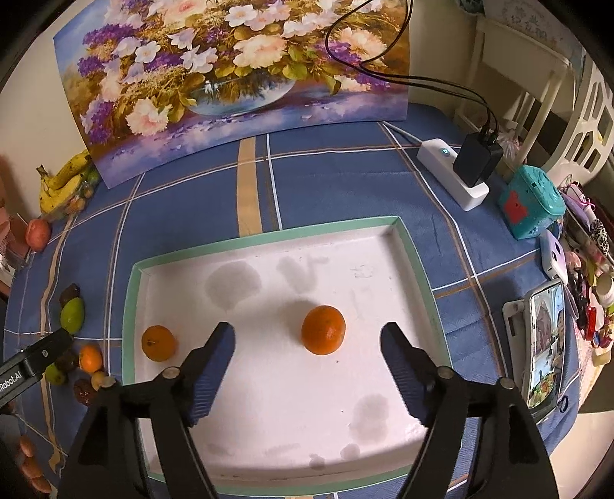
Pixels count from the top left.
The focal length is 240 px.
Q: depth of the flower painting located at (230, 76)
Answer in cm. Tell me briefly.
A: Around 25 centimeters.
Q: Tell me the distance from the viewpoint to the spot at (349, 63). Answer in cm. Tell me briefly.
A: About 26 centimeters.
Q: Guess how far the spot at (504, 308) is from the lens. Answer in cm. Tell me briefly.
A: Its depth is about 19 centimeters.
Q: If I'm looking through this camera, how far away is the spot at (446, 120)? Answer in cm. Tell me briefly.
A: I'd say 36 centimeters.
